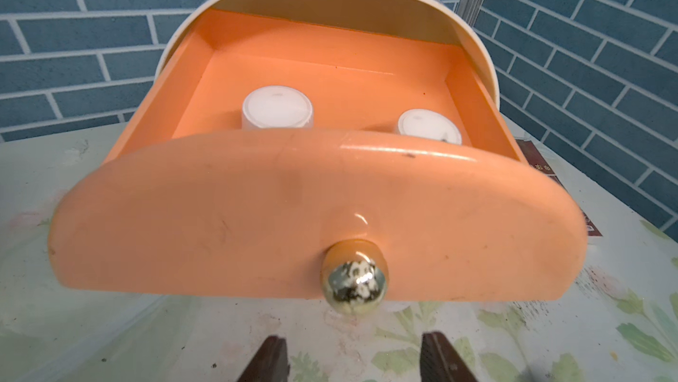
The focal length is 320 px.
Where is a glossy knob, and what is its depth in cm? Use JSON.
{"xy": [353, 269], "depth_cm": 9.9}
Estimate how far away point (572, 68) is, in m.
0.572
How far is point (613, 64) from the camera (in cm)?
51.8
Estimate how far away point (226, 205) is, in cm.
9.2
